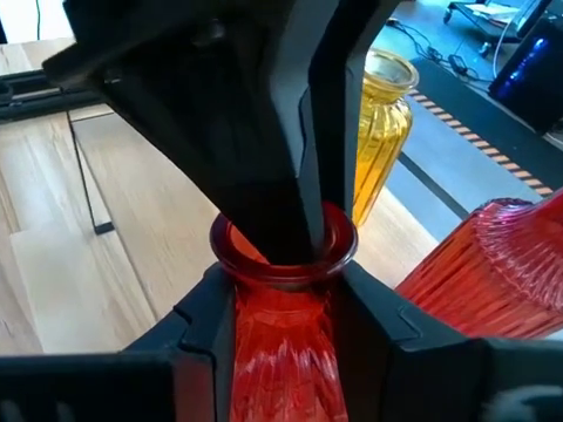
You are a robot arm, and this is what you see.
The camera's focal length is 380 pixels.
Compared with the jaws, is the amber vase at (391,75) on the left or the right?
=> Right.
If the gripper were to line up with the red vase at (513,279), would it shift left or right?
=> Right.
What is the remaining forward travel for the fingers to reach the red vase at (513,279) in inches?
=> About 1.3 in.
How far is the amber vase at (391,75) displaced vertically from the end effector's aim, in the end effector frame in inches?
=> Up by 2.1 in.
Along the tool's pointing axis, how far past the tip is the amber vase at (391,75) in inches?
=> About 4.4 in.
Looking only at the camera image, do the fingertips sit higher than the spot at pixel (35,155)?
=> No.
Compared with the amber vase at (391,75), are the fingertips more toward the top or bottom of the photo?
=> Bottom.
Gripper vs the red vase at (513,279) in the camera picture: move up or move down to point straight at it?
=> Down.
